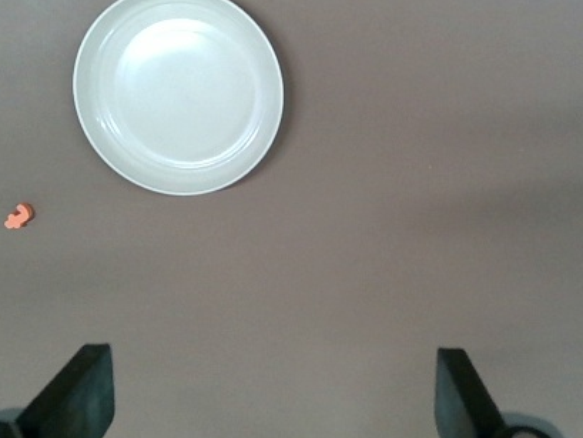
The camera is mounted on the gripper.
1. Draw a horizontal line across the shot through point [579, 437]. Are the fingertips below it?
no
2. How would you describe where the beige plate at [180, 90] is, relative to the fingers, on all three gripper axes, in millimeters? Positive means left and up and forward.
[118, 82, 389]
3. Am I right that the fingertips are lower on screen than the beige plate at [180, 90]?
yes
